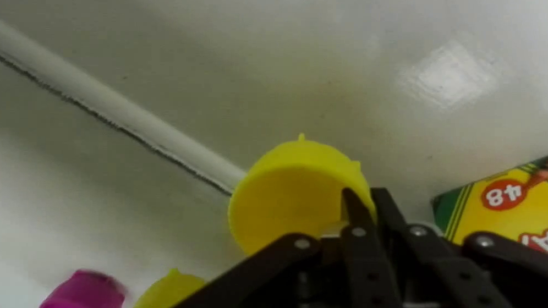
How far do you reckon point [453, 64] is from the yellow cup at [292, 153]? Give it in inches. Just about 3.2 in.
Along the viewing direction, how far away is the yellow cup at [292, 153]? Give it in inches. 6.6 in.
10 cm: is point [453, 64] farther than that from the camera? Yes
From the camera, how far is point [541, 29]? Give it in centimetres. The depth is 16.0 cm.
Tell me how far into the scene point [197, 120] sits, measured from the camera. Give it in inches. Looks like 8.7 in.
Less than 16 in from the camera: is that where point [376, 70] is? Yes
